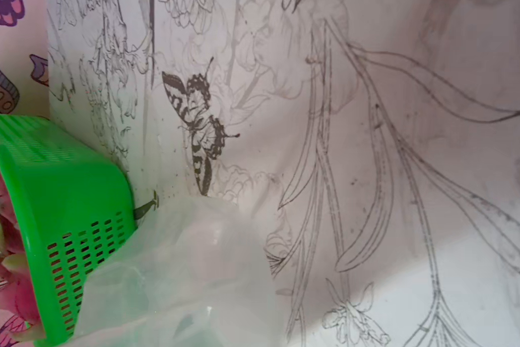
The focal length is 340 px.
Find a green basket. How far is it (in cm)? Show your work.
Position in the image: (69, 191)
Edge pixels: (17, 219), (128, 182)
Size in pixels = √((128 − 17)² + (219 − 182)²) = 117 px
Physical size ≈ 9.9 cm
Distance from the camera = focal length × physical size / size in pixels = 340 × 9.9 / 117 = 28.8 cm
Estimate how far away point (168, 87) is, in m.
0.25
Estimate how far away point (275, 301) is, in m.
0.22
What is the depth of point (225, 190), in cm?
22.6
